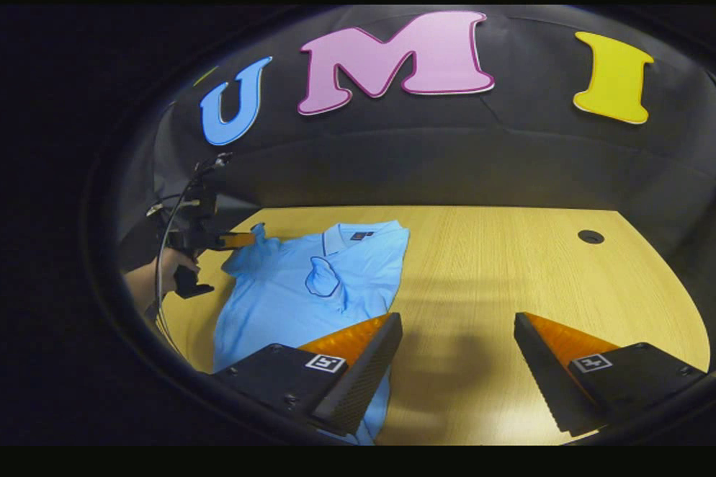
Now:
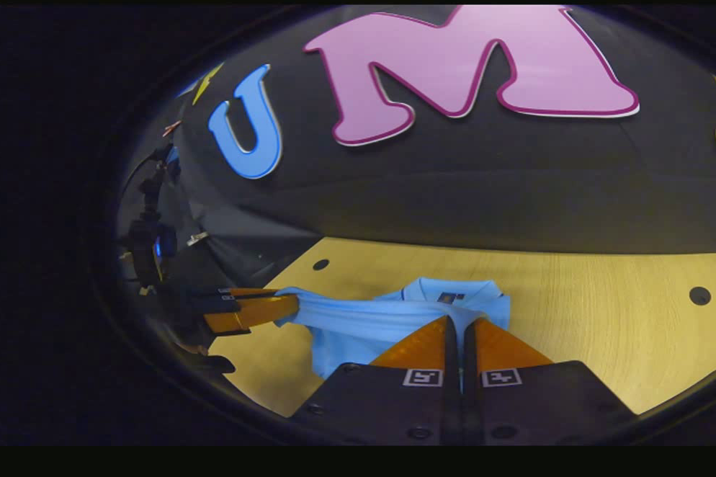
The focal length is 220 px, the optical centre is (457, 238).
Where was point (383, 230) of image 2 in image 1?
[314, 192]
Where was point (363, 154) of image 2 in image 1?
[312, 121]
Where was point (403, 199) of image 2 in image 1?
[332, 160]
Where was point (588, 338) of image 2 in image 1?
[475, 260]
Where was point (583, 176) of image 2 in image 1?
[459, 132]
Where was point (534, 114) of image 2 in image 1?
[422, 94]
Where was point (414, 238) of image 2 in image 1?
[337, 197]
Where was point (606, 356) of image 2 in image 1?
[499, 273]
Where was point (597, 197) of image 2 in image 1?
[473, 148]
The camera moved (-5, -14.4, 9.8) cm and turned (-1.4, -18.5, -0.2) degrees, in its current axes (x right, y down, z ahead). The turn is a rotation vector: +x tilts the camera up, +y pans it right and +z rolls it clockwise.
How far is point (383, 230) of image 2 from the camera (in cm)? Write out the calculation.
Match in image 1: (314, 192)
Lens distortion: too large to triangulate
Estimated depth ≈ 51.0 cm
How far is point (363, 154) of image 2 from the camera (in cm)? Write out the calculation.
Match in image 1: (312, 121)
Lens distortion: too large to triangulate
Estimated depth ≈ 30.0 cm
